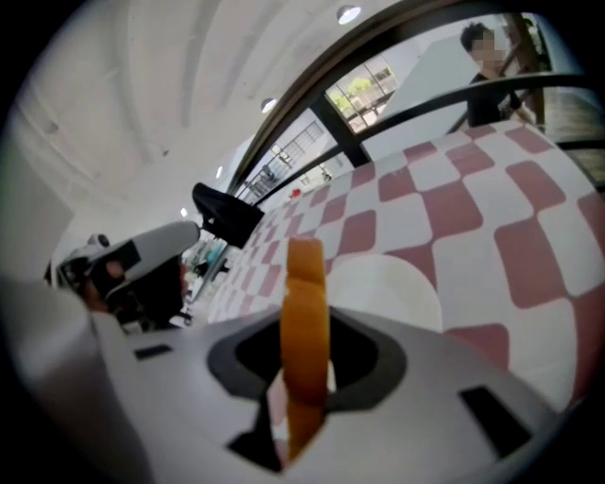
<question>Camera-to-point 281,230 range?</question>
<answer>It's 45.1 centimetres away.</answer>
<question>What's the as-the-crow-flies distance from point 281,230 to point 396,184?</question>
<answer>Best guess: 34.1 centimetres.</answer>
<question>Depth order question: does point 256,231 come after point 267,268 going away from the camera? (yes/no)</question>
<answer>yes</answer>
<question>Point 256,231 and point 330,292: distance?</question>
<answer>58.2 centimetres</answer>
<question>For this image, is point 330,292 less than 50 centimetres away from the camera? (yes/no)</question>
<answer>yes</answer>
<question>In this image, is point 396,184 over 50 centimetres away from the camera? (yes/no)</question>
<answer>no</answer>
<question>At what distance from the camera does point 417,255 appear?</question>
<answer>Approximately 13.3 centimetres.</answer>
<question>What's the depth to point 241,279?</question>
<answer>Estimated at 45.8 centimetres.</answer>
